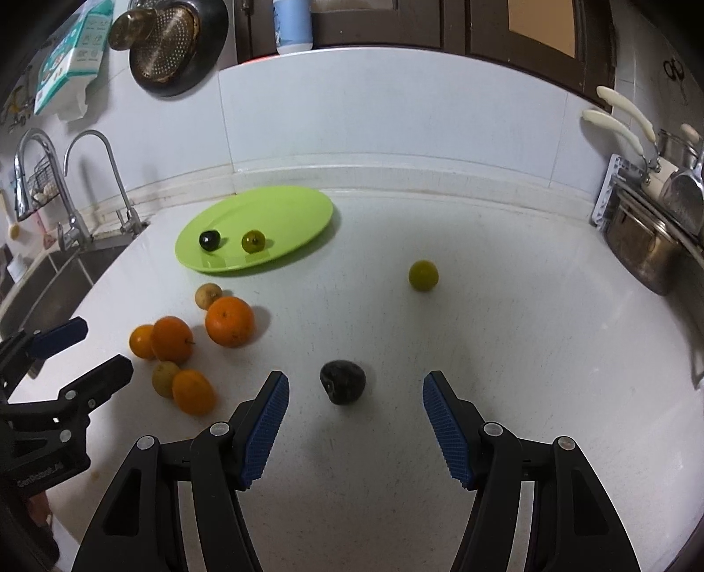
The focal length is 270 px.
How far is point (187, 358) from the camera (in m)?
0.19
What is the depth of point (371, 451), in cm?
15.2
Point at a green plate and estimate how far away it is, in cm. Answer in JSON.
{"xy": [291, 215], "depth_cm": 35.2}
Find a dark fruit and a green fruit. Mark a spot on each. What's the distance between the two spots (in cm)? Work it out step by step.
Dark fruit: at (343, 378), depth ≈ 16.3 cm
Green fruit: at (423, 276), depth ≈ 23.9 cm
Offset in the image plane ≈ 9.8 cm
Depth offset = 23.9 - 16.3 = 7.6 cm
Total distance = √(offset in the image plane² + depth offset²) = √(9.8² + 7.6²) = 12.4 cm
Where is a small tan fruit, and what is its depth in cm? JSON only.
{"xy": [209, 292], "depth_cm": 22.6}
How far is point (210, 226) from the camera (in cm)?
34.3
